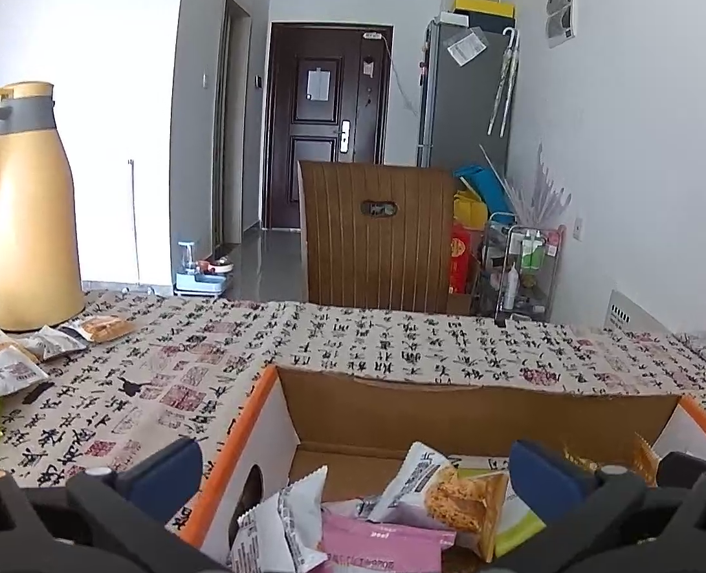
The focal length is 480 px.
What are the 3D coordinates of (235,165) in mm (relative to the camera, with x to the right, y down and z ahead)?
(-955, -996, 3788)

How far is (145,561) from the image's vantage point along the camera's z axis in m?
0.059

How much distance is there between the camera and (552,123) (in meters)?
2.117

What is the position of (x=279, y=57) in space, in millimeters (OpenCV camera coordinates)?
(-708, -2234, 4311)

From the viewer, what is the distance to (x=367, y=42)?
4233 mm

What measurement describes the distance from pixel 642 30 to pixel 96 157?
273.9 cm

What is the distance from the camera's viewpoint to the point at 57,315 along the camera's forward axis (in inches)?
20.78

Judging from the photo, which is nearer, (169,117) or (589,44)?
(589,44)

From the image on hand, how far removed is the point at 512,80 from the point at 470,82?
0.264 m

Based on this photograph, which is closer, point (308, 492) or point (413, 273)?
point (308, 492)

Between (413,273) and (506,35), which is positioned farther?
(506,35)

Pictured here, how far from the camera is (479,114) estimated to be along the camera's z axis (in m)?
2.811

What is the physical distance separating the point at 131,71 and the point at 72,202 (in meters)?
2.298

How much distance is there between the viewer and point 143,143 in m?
2.471

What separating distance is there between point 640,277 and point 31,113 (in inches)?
60.51

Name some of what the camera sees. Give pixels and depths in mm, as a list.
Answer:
- yellow thermos jug [27,208]: 476 mm
- orange-and-white packet [448,489]: 229 mm
- orange-rimmed cardboard box [477,409]: 326 mm
- pink packet [386,548]: 199 mm

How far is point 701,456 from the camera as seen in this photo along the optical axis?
0.267 metres

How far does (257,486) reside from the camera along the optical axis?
0.258 metres
